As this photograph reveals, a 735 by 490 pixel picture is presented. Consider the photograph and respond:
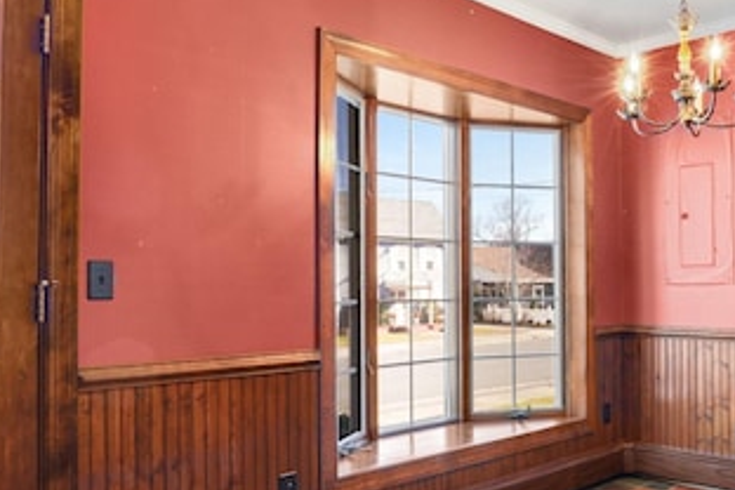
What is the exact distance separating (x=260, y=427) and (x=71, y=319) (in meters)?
0.83

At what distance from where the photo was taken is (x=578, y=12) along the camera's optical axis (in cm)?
420

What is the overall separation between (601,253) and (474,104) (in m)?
1.31

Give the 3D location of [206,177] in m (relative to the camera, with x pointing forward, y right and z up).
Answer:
(2.85, -0.59, 0.25)

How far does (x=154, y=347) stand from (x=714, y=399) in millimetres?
3275

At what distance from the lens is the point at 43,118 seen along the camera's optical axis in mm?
2540

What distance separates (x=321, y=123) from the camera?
125 inches

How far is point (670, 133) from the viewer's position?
174 inches

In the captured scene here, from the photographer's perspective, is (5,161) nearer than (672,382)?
Yes

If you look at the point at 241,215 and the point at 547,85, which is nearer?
the point at 241,215

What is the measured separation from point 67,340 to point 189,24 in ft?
4.04

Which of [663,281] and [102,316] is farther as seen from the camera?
[663,281]

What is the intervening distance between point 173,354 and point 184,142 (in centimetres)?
79

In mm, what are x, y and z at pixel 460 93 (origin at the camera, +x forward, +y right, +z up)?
(3839, 515, 804)

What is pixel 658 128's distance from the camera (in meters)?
4.45

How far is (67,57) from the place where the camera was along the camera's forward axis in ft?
8.47

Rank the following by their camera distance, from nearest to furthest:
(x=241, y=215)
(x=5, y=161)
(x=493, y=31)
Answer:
(x=5, y=161) < (x=241, y=215) < (x=493, y=31)

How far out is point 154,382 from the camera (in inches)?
105

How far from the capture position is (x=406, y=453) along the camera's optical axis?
352 centimetres

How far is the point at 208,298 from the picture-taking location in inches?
111

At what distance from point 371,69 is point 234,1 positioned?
30.0 inches

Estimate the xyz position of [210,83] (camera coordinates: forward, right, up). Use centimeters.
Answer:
(289, -57, 61)

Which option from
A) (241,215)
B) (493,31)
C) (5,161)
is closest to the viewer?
(5,161)
